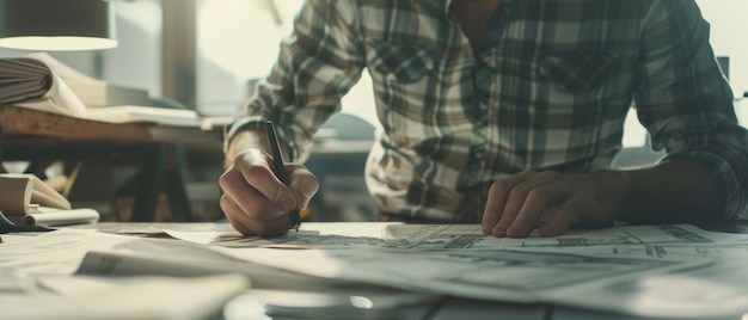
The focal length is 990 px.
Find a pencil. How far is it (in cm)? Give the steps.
Pixel: (281, 170)
Edges: (268, 121), (298, 231)
Size in the image = sqrt((298 - 268)^2 + (231 - 121)^2) = 114 px
Physical size: about 12.5 cm
Depth = focal length * physical size / size in the image = 990 * 12.5 / 114 = 108.6 cm
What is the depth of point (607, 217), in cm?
111.4
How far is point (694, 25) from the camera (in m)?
1.411
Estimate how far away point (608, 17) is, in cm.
143.2
